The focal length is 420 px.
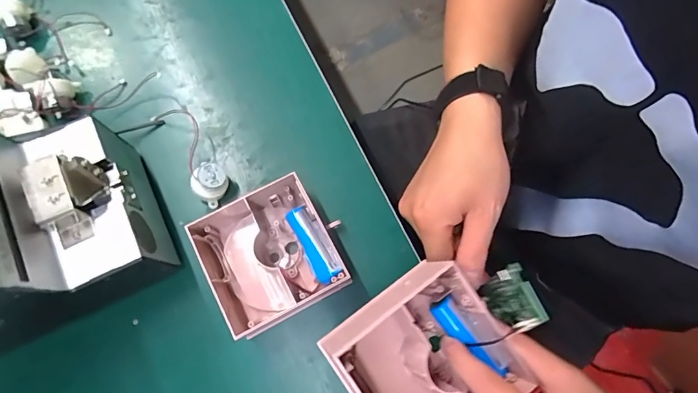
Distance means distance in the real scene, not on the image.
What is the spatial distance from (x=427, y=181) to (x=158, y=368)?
0.909 feet

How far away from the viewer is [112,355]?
360 millimetres

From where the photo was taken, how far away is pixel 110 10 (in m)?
0.446

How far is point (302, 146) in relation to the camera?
1.349 feet

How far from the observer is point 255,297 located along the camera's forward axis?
364 millimetres

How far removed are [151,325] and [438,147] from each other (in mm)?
288

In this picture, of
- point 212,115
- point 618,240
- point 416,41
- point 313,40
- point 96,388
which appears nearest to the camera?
point 618,240

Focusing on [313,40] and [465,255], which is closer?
[465,255]

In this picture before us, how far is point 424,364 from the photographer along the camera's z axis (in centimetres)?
26.5

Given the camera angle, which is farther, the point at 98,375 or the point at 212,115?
the point at 212,115

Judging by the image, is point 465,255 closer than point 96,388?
Yes

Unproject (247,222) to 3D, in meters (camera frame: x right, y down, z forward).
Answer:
(-0.092, 0.024, 0.382)

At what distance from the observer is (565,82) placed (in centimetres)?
28.8

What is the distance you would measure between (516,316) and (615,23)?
0.634 ft

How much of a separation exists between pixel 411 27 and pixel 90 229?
1158 mm

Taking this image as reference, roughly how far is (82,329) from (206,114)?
0.219 m

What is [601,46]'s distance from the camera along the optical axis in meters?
0.246

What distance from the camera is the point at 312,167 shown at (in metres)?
0.407

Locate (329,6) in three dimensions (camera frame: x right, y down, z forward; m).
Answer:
(-0.051, -0.509, 1.138)

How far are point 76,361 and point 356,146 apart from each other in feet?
1.002

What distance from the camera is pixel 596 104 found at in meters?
0.275

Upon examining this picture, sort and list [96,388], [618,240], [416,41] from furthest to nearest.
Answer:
1. [416,41]
2. [96,388]
3. [618,240]

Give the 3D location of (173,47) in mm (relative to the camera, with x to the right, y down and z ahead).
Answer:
(-181, -153, 437)
